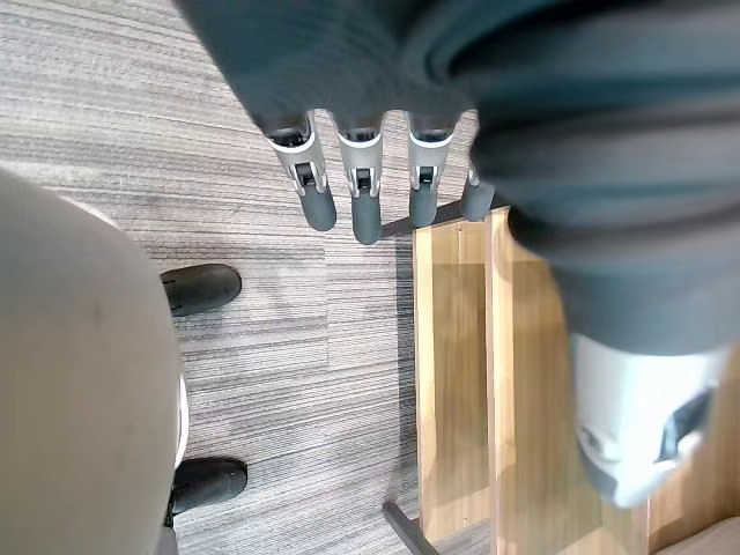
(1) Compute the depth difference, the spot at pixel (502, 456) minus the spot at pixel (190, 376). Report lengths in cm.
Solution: Close to -7.1 cm.
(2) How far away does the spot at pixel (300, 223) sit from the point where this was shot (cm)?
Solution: 56.7 cm or so.
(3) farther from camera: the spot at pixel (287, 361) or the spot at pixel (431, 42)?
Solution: The spot at pixel (287, 361) is more distant.
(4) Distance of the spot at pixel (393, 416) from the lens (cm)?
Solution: Close to 66.3 cm.
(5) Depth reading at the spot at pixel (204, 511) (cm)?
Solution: Maybe 51.5 cm.
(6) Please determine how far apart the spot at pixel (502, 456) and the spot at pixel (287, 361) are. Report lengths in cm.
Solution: Roughly 34.1 cm in a straight line.
